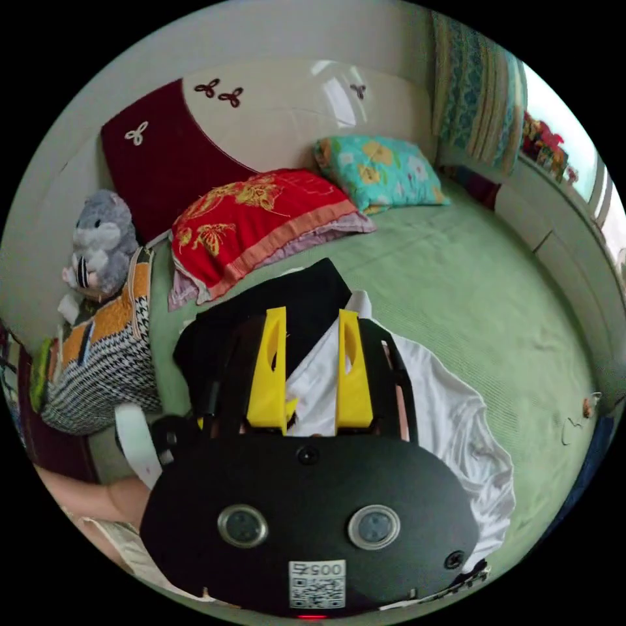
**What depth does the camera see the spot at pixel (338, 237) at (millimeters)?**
555 millimeters or so.

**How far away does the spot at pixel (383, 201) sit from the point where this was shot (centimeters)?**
Somewhere near 56.7 centimeters.

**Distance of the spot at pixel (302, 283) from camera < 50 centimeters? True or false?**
true

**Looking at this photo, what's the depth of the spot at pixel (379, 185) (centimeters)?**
About 54.4 centimeters.

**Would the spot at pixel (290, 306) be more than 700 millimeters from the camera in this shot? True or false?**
false

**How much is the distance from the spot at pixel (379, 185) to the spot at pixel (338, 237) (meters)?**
Around 0.277 meters.

